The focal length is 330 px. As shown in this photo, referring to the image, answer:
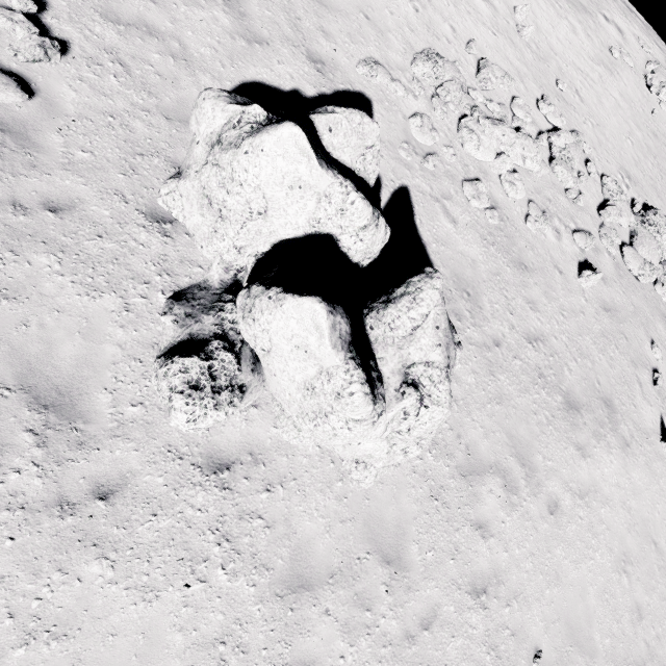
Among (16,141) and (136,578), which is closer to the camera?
(136,578)

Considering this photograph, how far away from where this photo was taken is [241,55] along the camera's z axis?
24.2 ft

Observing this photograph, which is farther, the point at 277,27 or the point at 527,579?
the point at 277,27

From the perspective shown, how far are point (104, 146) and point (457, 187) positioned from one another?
27.4ft

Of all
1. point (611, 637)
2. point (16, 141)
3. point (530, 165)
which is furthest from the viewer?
point (530, 165)

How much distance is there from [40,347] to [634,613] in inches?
559

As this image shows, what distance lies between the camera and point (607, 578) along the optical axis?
8383 mm

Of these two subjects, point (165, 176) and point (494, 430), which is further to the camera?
point (494, 430)

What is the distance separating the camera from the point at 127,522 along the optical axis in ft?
14.3

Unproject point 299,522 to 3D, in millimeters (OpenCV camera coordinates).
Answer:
(-543, 3048, 5344)

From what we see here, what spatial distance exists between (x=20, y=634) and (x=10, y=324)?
3.60m

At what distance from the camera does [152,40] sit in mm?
6496

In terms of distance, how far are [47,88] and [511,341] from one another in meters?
10.8

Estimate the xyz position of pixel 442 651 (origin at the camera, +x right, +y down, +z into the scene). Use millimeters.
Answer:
(1973, 5732, 5984)

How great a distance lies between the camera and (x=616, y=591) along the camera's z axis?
843 centimetres

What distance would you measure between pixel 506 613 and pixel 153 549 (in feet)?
22.9

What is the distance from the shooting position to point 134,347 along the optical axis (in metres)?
4.93

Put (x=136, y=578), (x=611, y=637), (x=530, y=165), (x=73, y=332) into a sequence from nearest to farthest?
(x=136, y=578) → (x=73, y=332) → (x=611, y=637) → (x=530, y=165)

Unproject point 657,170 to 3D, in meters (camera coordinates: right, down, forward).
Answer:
(14.91, -7.49, 15.31)

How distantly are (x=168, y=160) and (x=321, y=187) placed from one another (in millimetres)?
3196

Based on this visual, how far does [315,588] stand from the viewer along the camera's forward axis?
5234 millimetres

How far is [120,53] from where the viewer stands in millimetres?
6113

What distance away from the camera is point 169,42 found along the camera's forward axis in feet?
21.8
